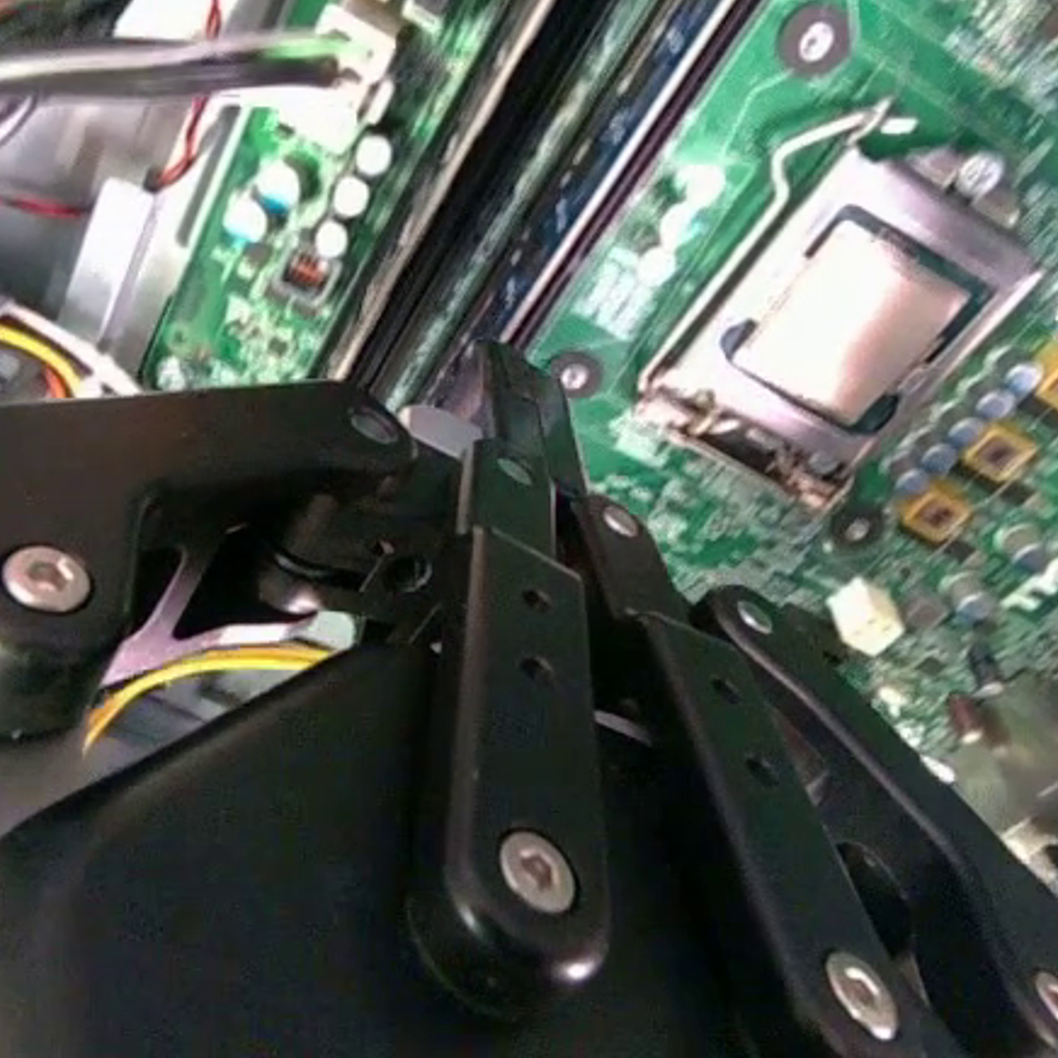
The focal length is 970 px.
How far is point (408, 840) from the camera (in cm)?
7.1
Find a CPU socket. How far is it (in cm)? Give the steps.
Location: (884, 280)
Endpoints: (716, 449), (955, 197)
Apparent size = √((955 − 716)² + (449 − 197)²) = 347 px
Actual size ≈ 6.5 cm
Depth = focal length × actual size ÷ apparent size = 970 × 6.5 ÷ 347 = 18.2 cm
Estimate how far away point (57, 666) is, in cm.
7.0
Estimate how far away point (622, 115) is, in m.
0.17
